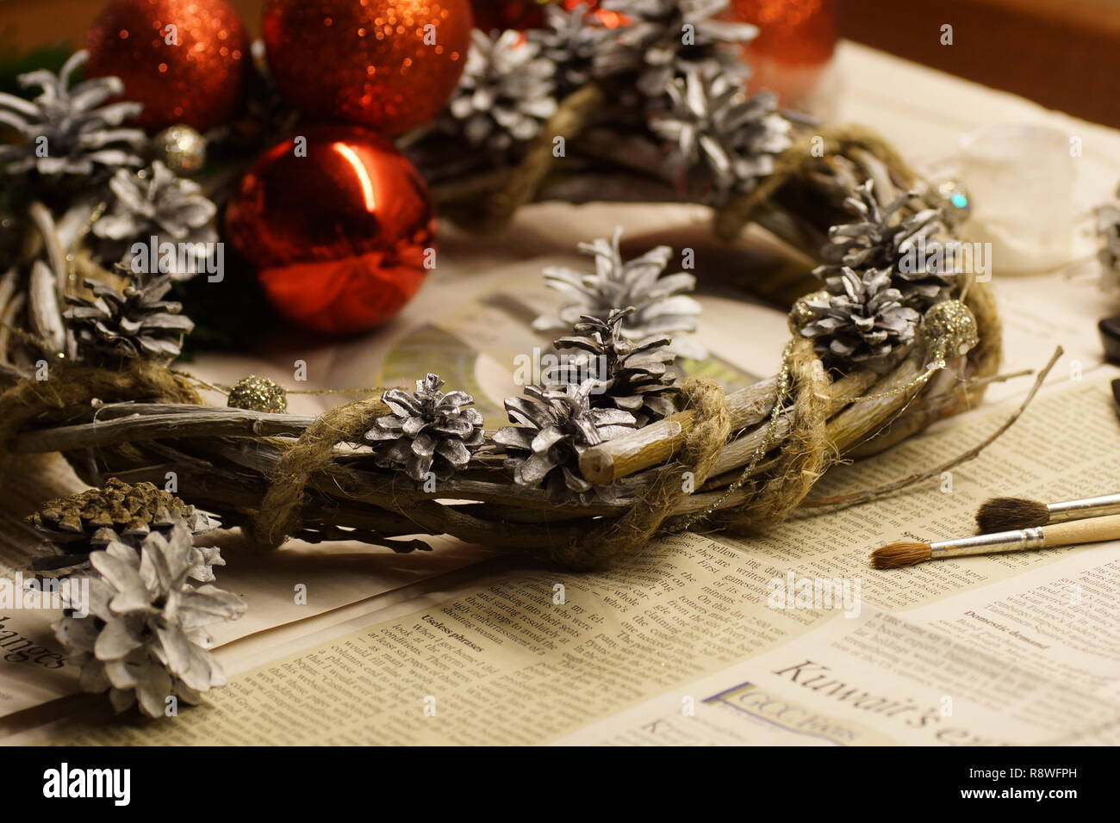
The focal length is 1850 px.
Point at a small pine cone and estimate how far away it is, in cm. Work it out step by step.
Pixel: (148, 624)
Edge pixels: (127, 707), (179, 523)
Apparent size = √((179 − 127)² + (707 − 523)²) = 191 px
Physical size ≈ 4.7 cm
Distance from the camera = focal length × physical size ÷ apparent size = 1850 × 4.7 ÷ 191 = 45.5 cm
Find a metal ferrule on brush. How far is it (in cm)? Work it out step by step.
Pixel: (988, 543)
Edge pixels: (930, 551), (1042, 536)
Apparent size = √((1042 − 930)² + (551 − 536)²) = 113 px
Physical size ≈ 3.1 cm
Distance from the camera = focal length × physical size ÷ apparent size = 1850 × 3.1 ÷ 113 = 50.8 cm
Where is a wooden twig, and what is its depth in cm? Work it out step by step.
Pixel: (942, 467)
Edge pixels: (801, 507), (1063, 353)
Apparent size = √((1063 − 801)² + (507 − 353)²) = 304 px
Physical size ≈ 8.8 cm
Distance from the camera = focal length × physical size ÷ apparent size = 1850 × 8.8 ÷ 304 = 53.6 cm
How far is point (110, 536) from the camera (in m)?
0.458
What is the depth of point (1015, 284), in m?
0.667
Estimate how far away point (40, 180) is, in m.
0.601
